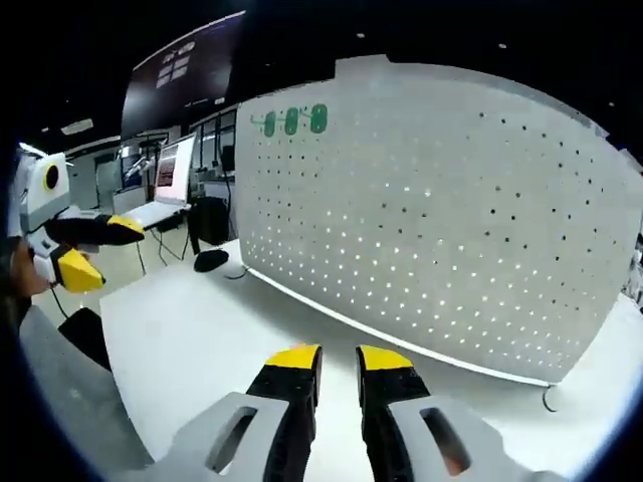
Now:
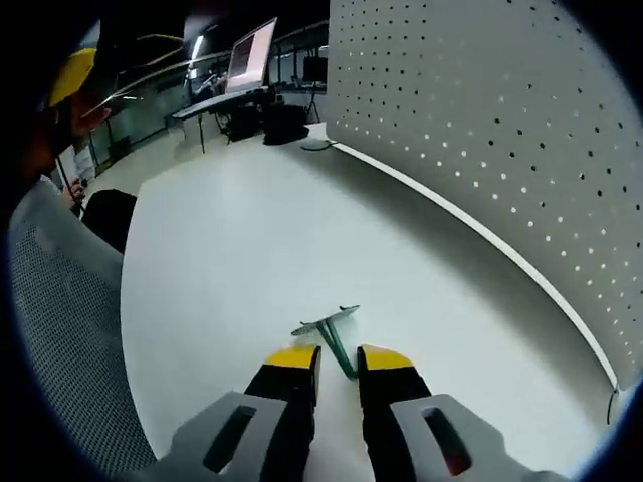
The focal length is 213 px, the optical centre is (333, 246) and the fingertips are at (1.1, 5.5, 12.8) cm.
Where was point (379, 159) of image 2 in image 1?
[285, 285]
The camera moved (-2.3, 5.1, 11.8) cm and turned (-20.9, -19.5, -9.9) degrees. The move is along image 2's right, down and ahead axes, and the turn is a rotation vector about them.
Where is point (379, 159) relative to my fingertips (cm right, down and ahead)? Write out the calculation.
Match in image 1: (285, 285)
Lens distortion: too large to triangulate
Estimated depth ~ 29.6 cm
Right of the camera ~ 6.8 cm
Down from the camera ~ -13.1 cm
Offset = (right, down, depth) - fingertips = (6.8, -13.1, 29.6) - (1.1, 5.5, 12.8) = (5.7, -18.6, 16.8) cm
Is that point where the fingertips would close? no
